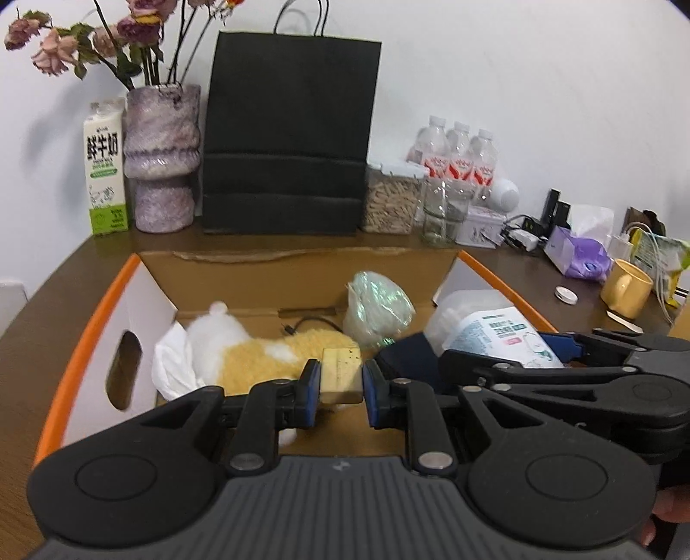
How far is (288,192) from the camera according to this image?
0.481m

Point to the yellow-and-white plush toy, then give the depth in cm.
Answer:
(268,353), 18.2 cm

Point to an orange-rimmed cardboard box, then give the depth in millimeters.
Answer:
(91, 340), 147 millimeters

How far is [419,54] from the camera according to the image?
49.0 cm

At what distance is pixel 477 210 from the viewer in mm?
571

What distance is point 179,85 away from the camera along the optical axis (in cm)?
35.6

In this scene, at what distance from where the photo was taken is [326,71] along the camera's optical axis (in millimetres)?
397

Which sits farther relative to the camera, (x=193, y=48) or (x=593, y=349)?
(x=193, y=48)

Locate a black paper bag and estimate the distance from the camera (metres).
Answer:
[289, 133], 0.437 metres

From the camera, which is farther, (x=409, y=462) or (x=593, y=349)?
(x=593, y=349)

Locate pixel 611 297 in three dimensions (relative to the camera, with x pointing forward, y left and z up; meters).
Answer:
(0.404, -0.458, -0.014)

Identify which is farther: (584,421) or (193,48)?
(193,48)

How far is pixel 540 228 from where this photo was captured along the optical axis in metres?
0.674

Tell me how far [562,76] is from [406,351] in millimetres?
825

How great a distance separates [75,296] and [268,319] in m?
0.251

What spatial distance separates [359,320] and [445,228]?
0.355 metres

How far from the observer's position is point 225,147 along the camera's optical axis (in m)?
0.427

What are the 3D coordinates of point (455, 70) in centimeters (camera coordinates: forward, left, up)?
(51.4, -22.9, 44.5)

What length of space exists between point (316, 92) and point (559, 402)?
47.5 cm

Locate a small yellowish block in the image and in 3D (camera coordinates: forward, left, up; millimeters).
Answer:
(342, 374), at (150, 0, -41)

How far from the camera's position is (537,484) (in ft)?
0.148
